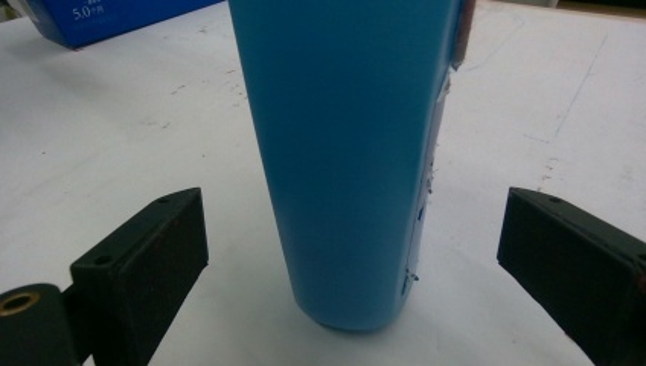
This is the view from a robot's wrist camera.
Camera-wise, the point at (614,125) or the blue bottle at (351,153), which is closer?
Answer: the blue bottle at (351,153)
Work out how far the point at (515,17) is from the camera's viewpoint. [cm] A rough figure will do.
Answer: 36 cm
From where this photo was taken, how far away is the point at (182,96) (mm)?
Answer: 268 mm
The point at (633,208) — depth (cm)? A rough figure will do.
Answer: 16 cm
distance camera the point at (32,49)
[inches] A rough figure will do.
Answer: 15 in
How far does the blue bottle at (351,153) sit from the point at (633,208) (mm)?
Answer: 169 mm
